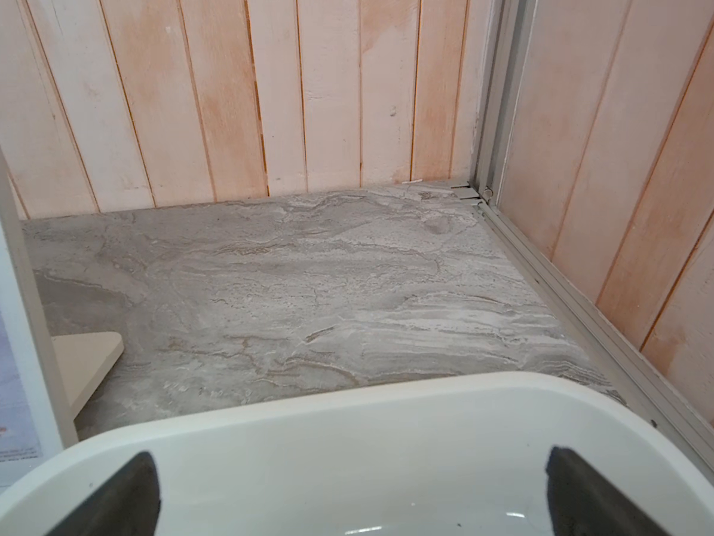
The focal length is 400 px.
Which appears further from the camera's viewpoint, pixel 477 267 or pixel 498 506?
pixel 477 267

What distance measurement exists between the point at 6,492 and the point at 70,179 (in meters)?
0.415

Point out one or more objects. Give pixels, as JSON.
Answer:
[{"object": "large shallow white tray", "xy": [364, 392]}]

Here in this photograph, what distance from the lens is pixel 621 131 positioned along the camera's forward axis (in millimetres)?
326

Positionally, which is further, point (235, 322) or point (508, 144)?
point (508, 144)

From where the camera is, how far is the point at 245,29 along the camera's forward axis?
1.331ft

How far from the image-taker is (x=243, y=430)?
161 mm

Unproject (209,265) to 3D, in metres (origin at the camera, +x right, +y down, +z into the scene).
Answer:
(-0.134, -0.003, 0.364)

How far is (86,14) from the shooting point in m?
0.382

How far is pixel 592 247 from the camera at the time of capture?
14.67 inches

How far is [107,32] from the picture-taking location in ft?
1.285

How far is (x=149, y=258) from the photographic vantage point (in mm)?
375

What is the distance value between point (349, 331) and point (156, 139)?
1.052 feet

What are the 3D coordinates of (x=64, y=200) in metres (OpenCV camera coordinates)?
(-0.344, -0.075, 0.468)

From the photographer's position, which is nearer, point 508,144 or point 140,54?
point 140,54

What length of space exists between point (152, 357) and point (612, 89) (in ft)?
1.348

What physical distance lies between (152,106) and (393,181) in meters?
0.287

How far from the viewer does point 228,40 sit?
0.408 metres
